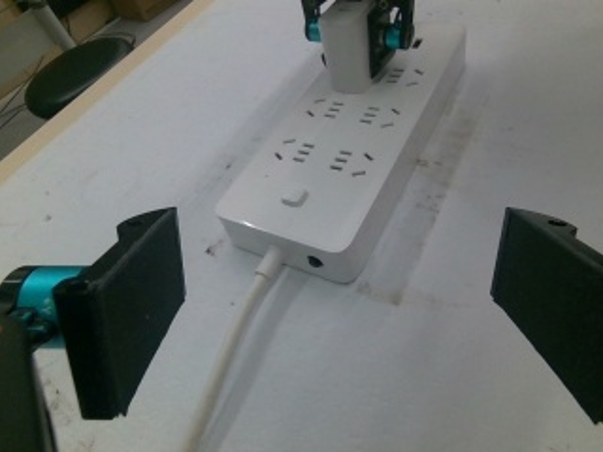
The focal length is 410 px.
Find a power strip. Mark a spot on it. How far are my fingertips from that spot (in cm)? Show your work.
Where the fingertips would meet: at (336, 253), depth: about 11.4 cm
Power strip: at (308, 202), depth: about 22.3 cm
Forward = object depth - fingertip depth = 22.3 - 11.4 = 10.9 cm
Right of the fingertips: about -0.6 cm
Down from the fingertips: about -2.0 cm
Total distance = sqrt(forward^2 + right^2 + down^2) = sqrt(10.9^2 + (-0.6)^2 + (-2.0)^2) = 11.1 cm
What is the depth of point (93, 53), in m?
1.108
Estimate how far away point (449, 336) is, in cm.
19.1
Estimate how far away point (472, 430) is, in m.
0.166
